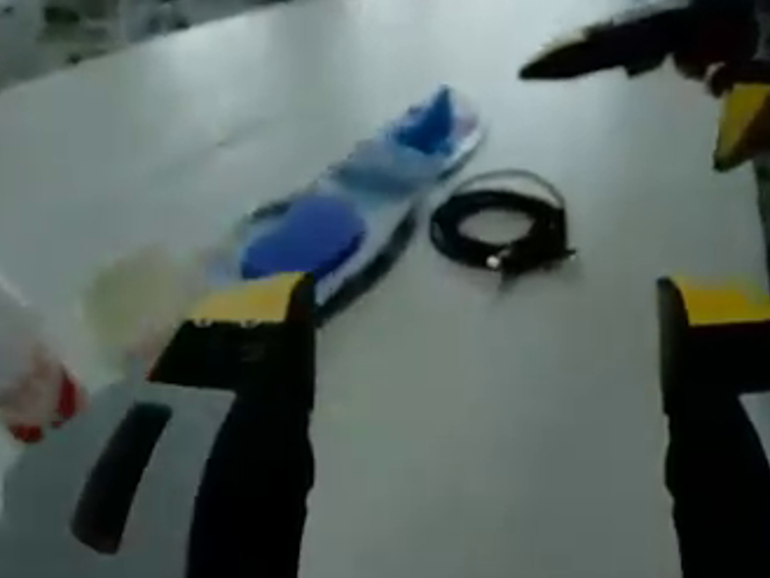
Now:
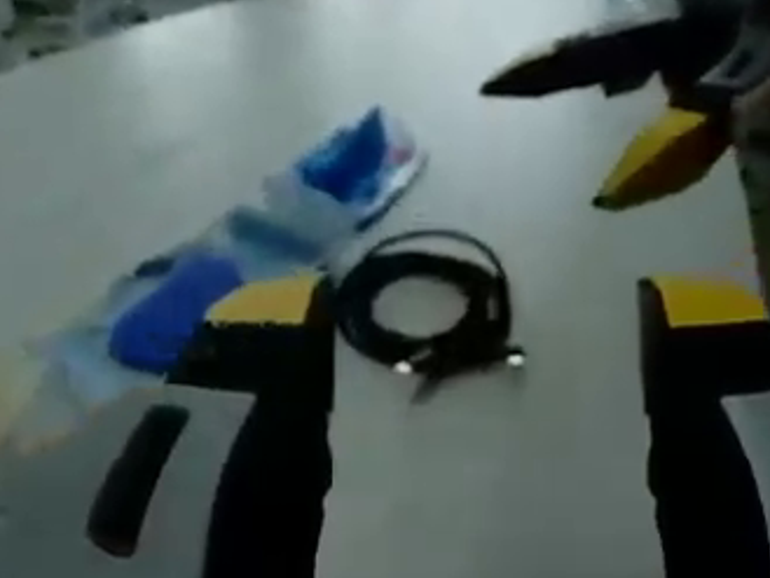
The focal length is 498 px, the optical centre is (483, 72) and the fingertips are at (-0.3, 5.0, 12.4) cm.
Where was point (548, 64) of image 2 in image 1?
[581, 49]
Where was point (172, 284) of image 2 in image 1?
[292, 221]
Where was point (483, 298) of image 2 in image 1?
[546, 222]
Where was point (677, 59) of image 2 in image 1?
[696, 43]
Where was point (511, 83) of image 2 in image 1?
[548, 66]
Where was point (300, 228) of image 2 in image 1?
[395, 177]
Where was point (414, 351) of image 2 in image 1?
[500, 250]
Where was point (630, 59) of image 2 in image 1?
[654, 42]
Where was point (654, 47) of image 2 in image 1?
[674, 33]
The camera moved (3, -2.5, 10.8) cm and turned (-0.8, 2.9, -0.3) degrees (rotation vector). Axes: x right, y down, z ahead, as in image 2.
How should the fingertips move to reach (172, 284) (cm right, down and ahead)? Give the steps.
In image 1: (292, 221)
Lens distortion: too large to triangulate
Estimated depth ≈ 26.2 cm
Right of the camera ≈ -20.8 cm
Down from the camera ≈ 14.2 cm
Offset = (right, down, depth) - fingertips = (-20.8, 14.2, 26.2) - (-0.3, 5.0, 12.4) = (-20.5, 9.2, 13.8) cm
If I closed now, would that point be between the fingertips? no
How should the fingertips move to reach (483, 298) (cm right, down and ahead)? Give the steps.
In image 1: (546, 222)
Lens distortion: too large to triangulate
Estimated depth ≈ 28.8 cm
Right of the camera ≈ 0.0 cm
Down from the camera ≈ 14.1 cm
Offset = (right, down, depth) - fingertips = (0.0, 14.1, 28.8) - (-0.3, 5.0, 12.4) = (0.3, 9.1, 16.4) cm
If I closed now, would that point be between the fingertips? no
